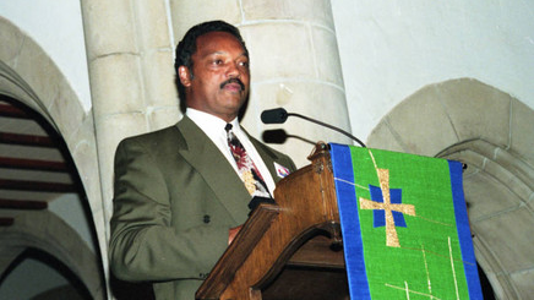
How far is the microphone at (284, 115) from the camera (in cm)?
231.5
